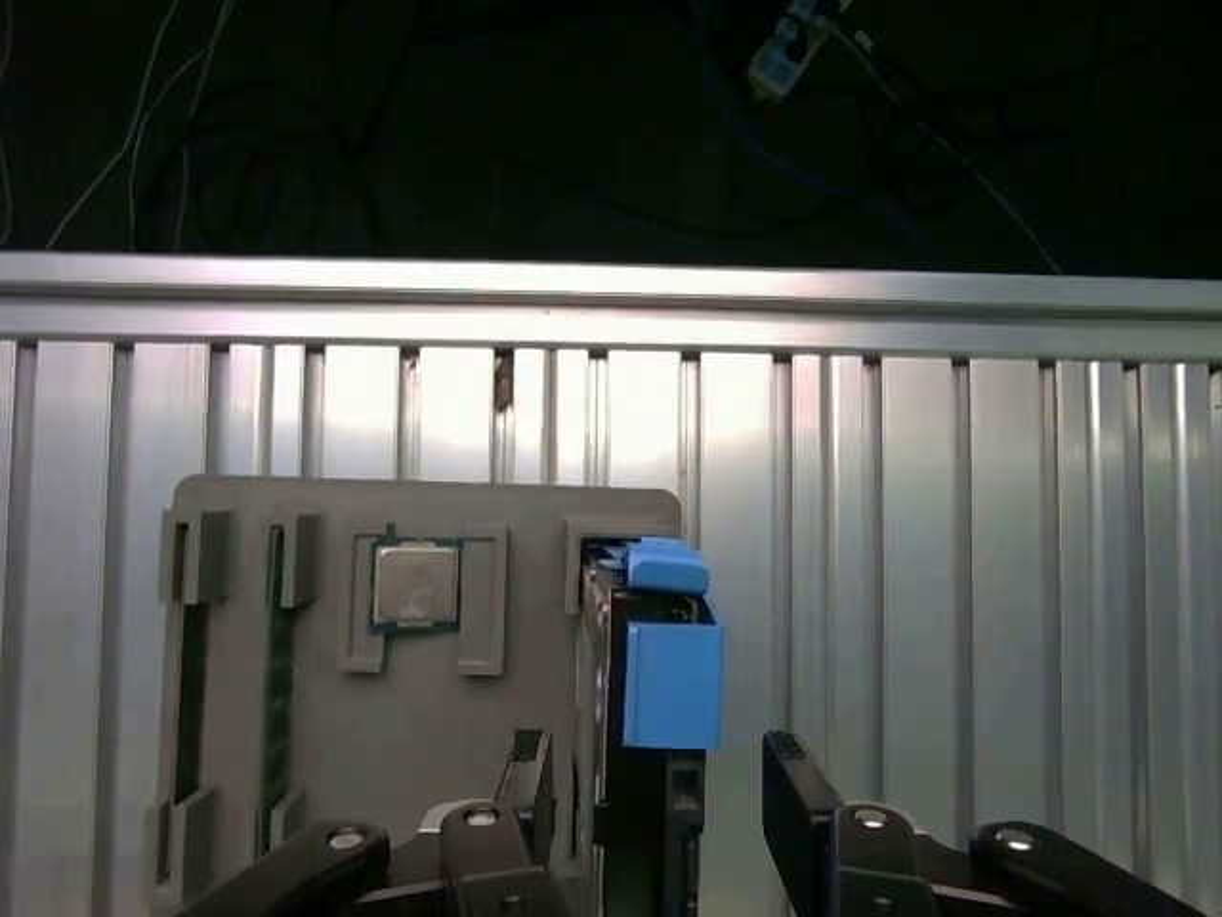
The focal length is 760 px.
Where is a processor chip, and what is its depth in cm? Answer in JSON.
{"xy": [413, 585], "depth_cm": 29.8}
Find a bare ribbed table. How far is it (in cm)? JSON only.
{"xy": [955, 574], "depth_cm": 32.6}
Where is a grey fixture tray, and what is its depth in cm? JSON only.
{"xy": [518, 514], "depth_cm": 31.0}
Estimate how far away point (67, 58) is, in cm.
114.5
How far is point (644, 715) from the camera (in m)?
0.158
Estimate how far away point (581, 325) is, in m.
0.325
